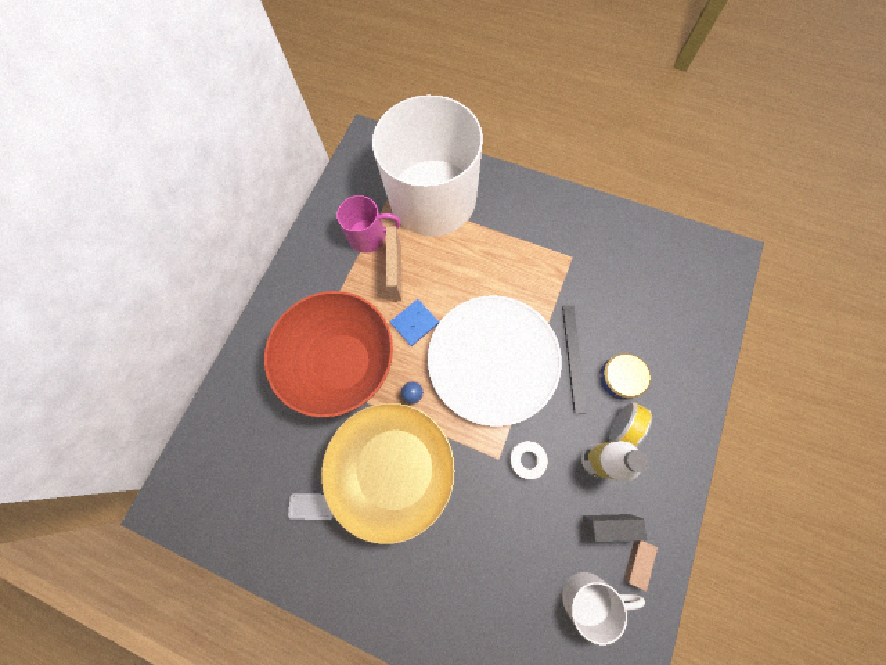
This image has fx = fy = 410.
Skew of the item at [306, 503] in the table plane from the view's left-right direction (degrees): 1
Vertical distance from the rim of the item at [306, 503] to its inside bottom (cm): 0.9
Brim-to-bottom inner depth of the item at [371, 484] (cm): 7.2
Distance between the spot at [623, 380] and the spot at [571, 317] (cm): 15.4
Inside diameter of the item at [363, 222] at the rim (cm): 7.8
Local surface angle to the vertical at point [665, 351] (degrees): 90
